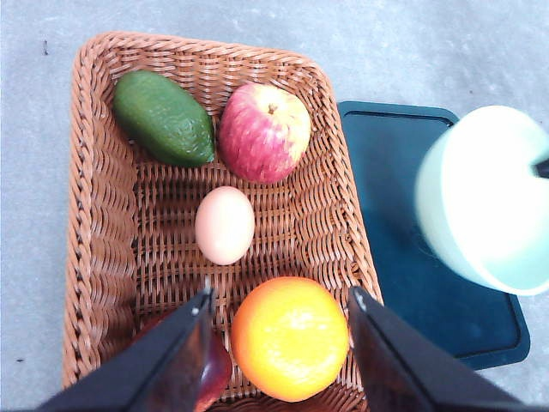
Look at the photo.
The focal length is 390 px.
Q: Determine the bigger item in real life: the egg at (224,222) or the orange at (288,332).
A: The orange.
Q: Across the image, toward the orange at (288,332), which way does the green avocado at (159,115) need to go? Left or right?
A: Right.
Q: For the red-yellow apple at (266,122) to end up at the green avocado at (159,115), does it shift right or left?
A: Left.
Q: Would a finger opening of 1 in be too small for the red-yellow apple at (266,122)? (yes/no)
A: Yes.
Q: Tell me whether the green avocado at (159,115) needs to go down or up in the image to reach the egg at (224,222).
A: Down.
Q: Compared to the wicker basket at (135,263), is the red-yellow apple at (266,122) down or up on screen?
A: Up.
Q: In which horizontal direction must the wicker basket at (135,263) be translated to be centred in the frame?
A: Right.
